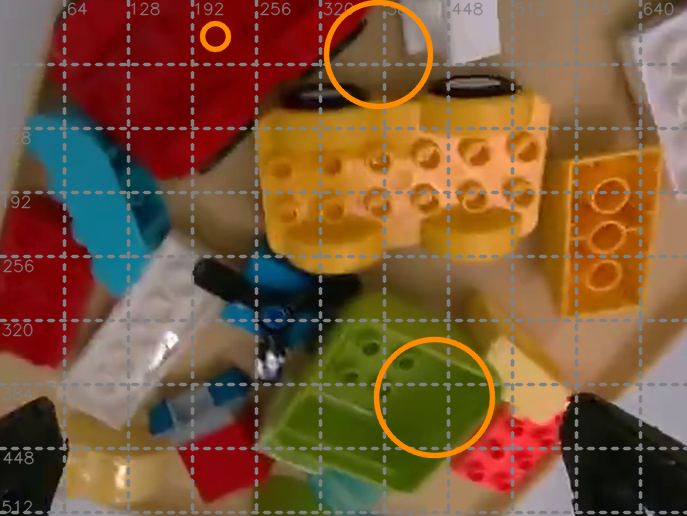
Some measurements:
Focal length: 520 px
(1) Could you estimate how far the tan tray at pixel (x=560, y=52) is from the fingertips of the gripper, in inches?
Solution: around 6 in
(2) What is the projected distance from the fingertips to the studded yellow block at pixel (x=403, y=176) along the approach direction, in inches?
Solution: around 4 in
